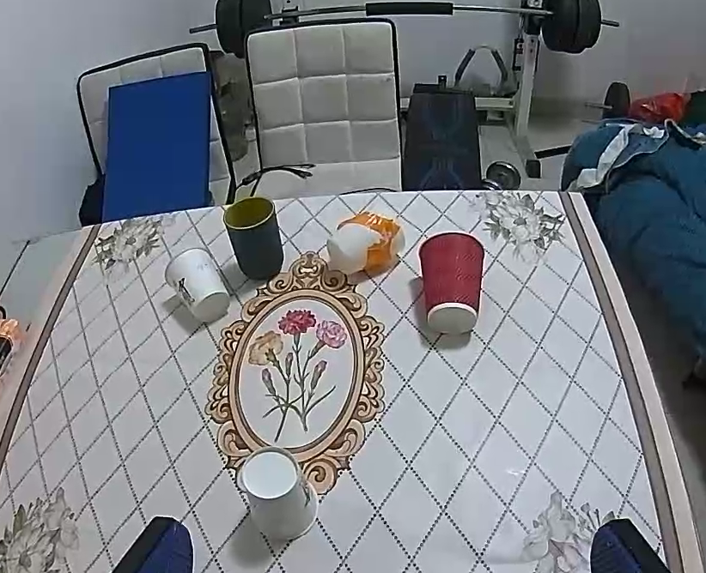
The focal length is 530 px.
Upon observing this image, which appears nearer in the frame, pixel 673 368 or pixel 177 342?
pixel 177 342

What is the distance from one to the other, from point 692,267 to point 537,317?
2.890 ft

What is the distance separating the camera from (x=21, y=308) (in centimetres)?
97.6

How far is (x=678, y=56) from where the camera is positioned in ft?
6.77

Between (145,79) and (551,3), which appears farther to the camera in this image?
(551,3)

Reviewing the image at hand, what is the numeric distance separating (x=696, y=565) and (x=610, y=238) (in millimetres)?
1329

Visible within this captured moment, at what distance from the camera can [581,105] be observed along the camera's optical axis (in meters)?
2.34

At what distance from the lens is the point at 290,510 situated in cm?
48.0

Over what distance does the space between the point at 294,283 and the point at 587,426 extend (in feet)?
1.45

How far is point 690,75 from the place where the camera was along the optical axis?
83.56 inches

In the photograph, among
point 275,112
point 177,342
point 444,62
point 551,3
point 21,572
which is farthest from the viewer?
point 444,62

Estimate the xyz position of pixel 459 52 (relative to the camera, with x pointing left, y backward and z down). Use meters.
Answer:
(-0.443, -2.134, -1.042)

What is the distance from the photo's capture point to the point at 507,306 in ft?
2.29

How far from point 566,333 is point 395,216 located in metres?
0.33

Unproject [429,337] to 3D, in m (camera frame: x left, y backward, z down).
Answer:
(-0.098, -0.671, 0.065)

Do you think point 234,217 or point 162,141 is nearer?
point 234,217

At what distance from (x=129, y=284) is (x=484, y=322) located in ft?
1.80

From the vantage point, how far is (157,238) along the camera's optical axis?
2.861 ft

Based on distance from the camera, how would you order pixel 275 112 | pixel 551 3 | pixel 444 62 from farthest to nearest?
1. pixel 444 62
2. pixel 551 3
3. pixel 275 112

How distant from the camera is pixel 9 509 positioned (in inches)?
21.34

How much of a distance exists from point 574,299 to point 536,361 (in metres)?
0.13

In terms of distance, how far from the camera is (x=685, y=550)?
438 mm

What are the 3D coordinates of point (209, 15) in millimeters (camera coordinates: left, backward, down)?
(609, -1986, -1168)
